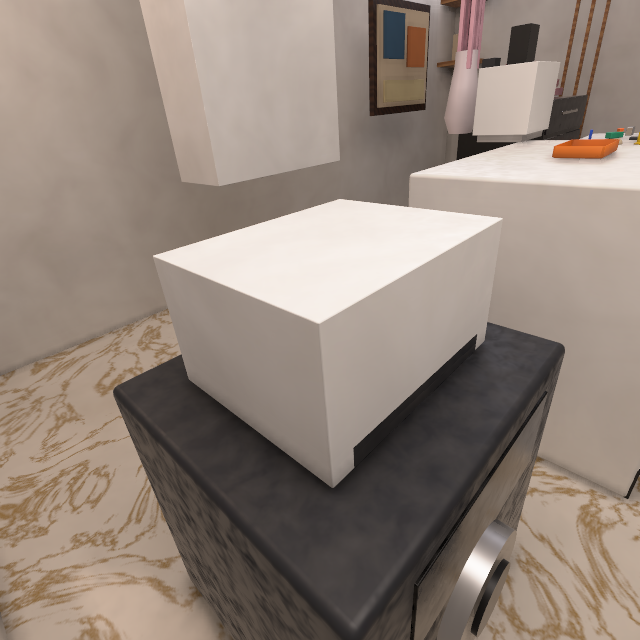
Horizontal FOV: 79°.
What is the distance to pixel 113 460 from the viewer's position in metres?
1.433

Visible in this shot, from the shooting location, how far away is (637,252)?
0.899 m

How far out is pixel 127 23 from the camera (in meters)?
1.952

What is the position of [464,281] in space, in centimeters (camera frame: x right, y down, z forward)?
(22.3, -6.0, 60.1)

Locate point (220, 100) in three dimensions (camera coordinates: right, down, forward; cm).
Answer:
(-30.5, -67.3, 119.2)

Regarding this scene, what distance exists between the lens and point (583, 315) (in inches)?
40.62

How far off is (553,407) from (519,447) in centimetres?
66.0

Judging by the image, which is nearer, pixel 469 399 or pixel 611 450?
pixel 469 399

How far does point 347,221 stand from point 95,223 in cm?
192.6

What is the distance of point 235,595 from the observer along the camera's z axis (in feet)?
2.181

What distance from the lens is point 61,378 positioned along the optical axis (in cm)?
193.0

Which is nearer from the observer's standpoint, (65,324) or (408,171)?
(65,324)

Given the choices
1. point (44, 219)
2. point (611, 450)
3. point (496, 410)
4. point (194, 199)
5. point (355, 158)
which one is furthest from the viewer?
point (355, 158)

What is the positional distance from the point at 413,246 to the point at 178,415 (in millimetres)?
463

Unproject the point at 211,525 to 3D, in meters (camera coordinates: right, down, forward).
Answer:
(-0.161, 0.305, 0.577)

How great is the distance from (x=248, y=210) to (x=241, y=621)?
2.487m

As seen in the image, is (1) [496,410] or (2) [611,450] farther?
(2) [611,450]

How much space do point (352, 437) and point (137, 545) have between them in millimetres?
1008

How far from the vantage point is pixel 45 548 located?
3.774 feet

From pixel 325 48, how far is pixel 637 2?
325.7 cm

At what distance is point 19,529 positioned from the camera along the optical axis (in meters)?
1.212

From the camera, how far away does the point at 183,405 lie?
0.669m

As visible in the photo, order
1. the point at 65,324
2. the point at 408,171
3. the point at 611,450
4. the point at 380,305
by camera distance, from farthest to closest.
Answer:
1. the point at 408,171
2. the point at 65,324
3. the point at 611,450
4. the point at 380,305
